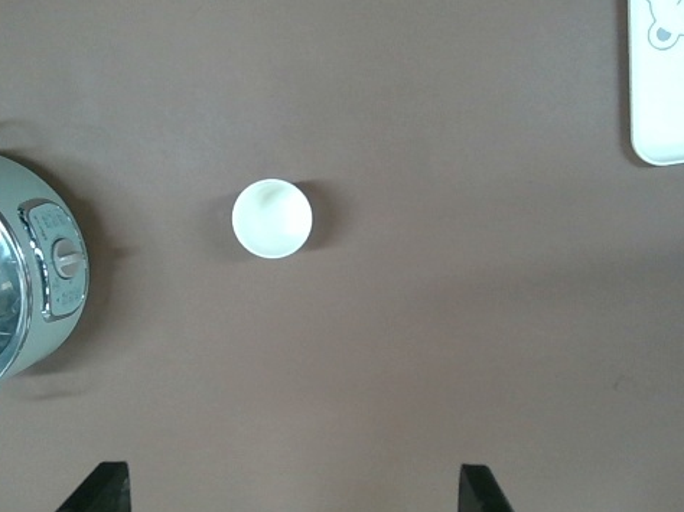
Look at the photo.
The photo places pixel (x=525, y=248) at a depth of 62.4 centimetres.
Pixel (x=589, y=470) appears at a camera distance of 66.6 centimetres.
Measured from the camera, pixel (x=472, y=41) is 59.1 centimetres away.
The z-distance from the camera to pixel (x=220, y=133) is 61.1 centimetres.
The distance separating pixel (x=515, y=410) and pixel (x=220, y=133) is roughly 46.4 centimetres.
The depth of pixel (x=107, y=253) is 63.4 centimetres.
